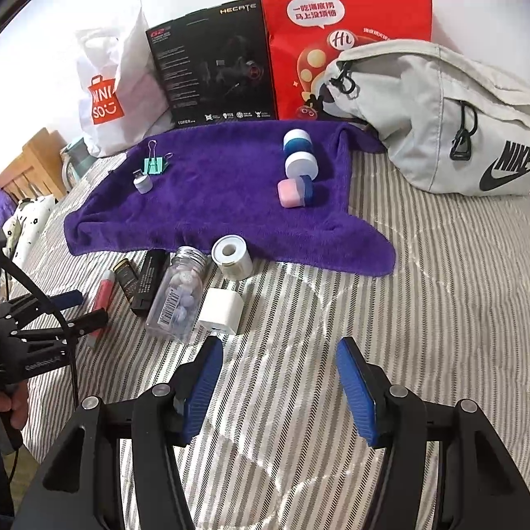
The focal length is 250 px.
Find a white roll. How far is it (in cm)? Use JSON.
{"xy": [231, 256], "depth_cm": 19.7}
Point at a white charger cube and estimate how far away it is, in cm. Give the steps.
Pixel: (220, 309)
Edge pixels: (216, 330), (228, 289)
Size in pixels = √((228 - 216)² + (330 - 289)²) = 43 px
Real size ≈ 3.2 cm
Distance from the camera = focal length · real size / size in pixels = 250 · 3.2 / 43 = 18.6 cm
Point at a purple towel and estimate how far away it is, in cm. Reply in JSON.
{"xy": [226, 203], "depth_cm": 26.7}
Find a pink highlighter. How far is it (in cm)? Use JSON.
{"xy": [103, 297], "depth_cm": 21.5}
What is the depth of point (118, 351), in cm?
19.4
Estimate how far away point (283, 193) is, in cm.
24.1
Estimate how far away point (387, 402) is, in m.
0.070
